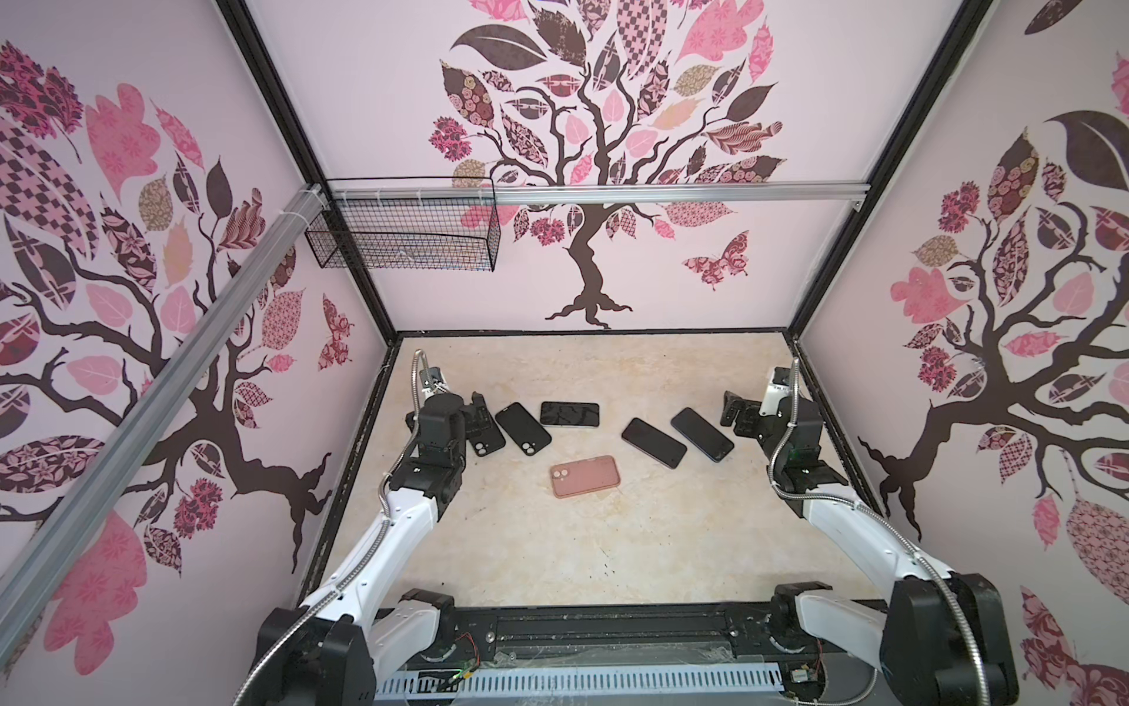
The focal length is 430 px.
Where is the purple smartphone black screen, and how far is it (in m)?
(663, 448), 0.997 m
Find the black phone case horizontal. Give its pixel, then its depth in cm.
(591, 414), 106.0 cm
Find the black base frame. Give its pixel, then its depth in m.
(643, 638), 0.761 m
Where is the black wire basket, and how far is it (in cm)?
(346, 232), 97.5 cm
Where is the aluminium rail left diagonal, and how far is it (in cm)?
(112, 452), 49.9 cm
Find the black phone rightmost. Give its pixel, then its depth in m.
(687, 422), 1.036 m
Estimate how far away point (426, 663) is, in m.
0.722
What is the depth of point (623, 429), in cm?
101.9
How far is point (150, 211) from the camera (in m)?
0.565
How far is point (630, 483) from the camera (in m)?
0.945
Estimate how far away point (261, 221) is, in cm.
76.7
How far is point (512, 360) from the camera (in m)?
1.172
